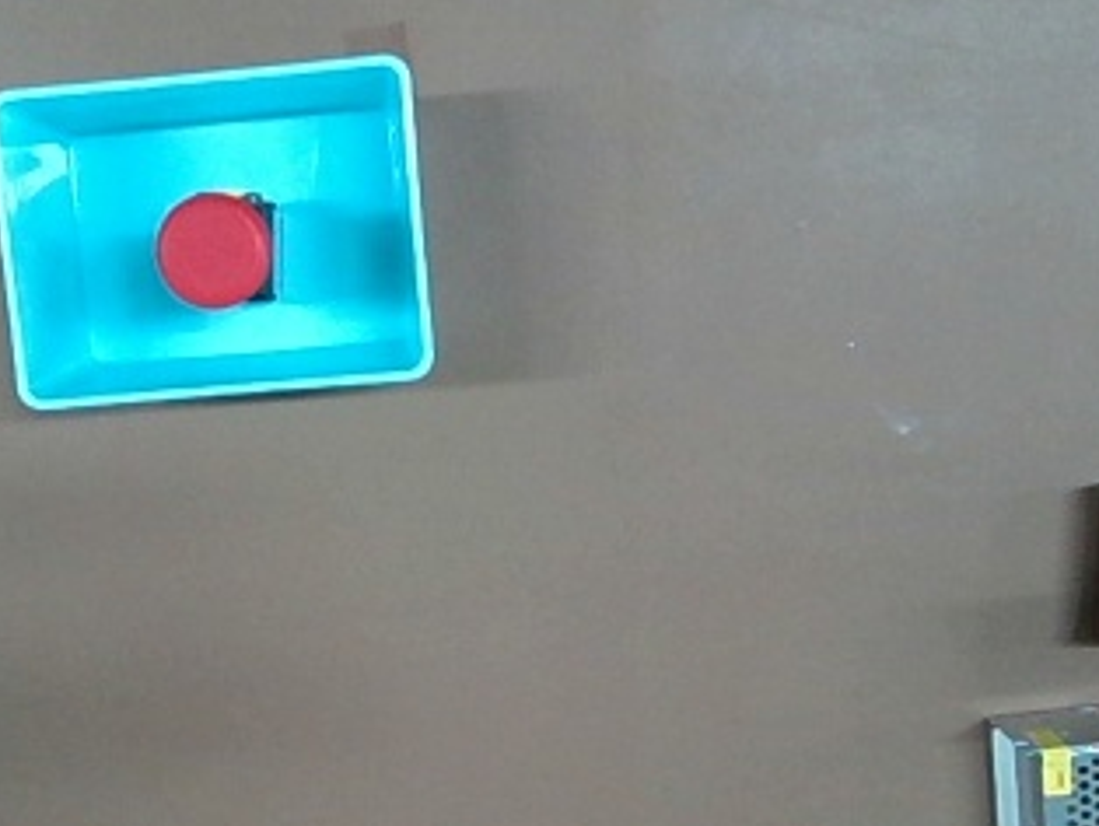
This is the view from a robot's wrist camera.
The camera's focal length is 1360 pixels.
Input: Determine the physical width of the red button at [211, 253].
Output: Around 0.038 metres
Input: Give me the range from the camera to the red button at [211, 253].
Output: Around 0.450 metres
